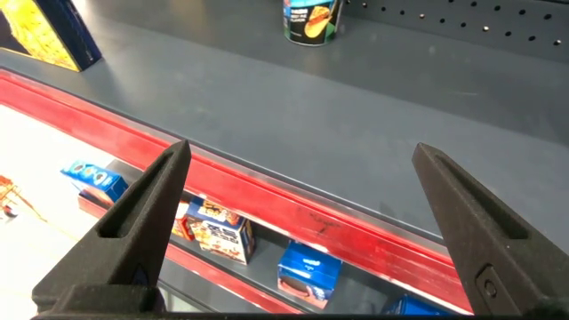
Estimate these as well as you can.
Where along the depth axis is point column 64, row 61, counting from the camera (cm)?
30.9 centimeters
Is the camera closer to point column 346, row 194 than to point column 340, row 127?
Yes
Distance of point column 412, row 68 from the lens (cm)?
33.5 centimeters
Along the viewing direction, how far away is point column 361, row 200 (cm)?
23.0 centimeters
